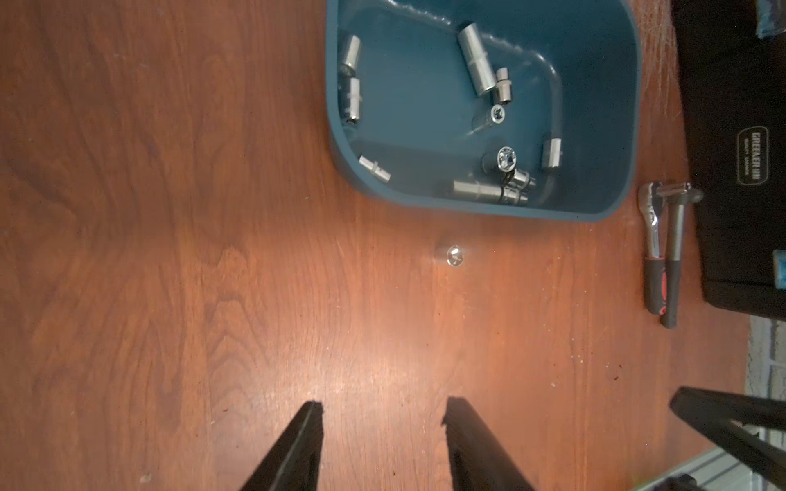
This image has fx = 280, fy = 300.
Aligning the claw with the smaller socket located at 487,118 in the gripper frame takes 8 centimetres to the right and 8 centimetres up.
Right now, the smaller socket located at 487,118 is 22 centimetres from the gripper tips.
